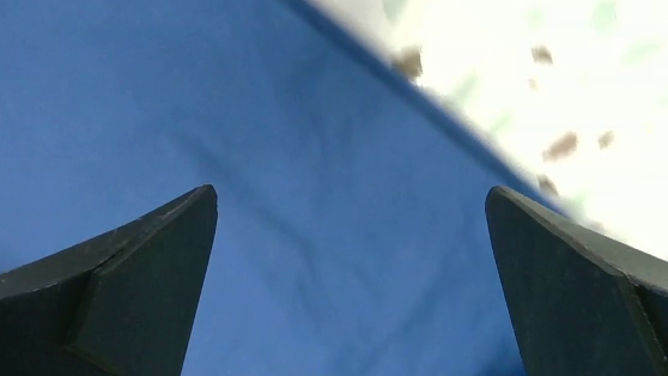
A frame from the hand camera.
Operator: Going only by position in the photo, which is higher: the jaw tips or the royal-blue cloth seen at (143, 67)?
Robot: the royal-blue cloth seen at (143, 67)
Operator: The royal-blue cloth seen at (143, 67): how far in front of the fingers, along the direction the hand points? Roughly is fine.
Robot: 7 cm
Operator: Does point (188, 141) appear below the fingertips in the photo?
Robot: no
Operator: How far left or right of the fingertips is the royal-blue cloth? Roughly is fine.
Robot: 9 cm to the left
